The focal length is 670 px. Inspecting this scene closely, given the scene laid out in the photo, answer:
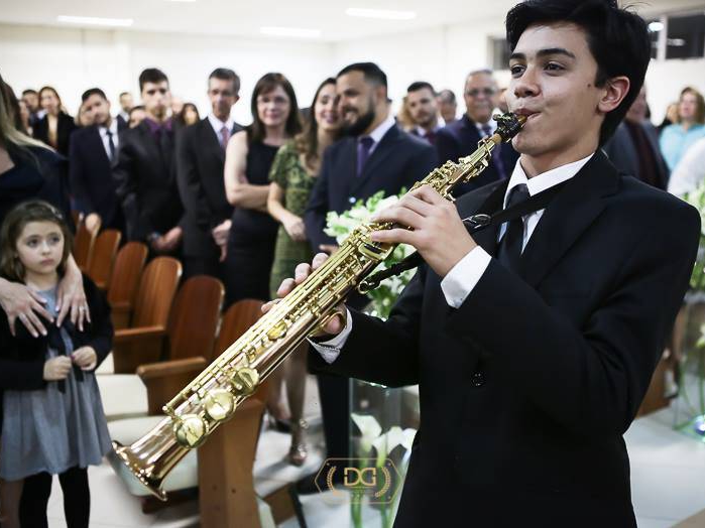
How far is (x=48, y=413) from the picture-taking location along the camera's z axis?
2.18 m

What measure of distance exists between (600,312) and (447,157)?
3419 mm

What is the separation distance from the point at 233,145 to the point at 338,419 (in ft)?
5.95

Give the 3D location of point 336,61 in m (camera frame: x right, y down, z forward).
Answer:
(-0.35, -4.45, 14.75)

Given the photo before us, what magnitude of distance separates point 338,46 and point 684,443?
501 inches

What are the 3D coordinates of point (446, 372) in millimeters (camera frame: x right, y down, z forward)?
(176, 203, 1250)

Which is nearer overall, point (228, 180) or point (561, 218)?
point (561, 218)

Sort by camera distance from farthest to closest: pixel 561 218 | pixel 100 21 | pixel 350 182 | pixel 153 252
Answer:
pixel 153 252
pixel 100 21
pixel 350 182
pixel 561 218

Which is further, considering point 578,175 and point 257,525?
point 257,525

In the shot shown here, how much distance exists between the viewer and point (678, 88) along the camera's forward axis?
35.7 ft

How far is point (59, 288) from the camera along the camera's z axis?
2.26 metres

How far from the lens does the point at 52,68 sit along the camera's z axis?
3414 millimetres

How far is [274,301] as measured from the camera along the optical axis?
4.06 feet

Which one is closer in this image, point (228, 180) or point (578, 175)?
point (578, 175)

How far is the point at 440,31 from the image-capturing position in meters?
13.8

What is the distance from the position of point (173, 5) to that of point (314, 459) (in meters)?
3.65

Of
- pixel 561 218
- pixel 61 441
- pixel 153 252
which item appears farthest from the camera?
pixel 153 252

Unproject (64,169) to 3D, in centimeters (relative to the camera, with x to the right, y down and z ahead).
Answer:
(-106, -35, 246)

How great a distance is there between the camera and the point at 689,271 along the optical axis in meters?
1.15

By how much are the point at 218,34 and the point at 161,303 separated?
6830mm

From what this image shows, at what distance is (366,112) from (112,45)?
187cm

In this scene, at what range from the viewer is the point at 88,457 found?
2.21m

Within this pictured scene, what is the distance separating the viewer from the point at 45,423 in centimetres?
217
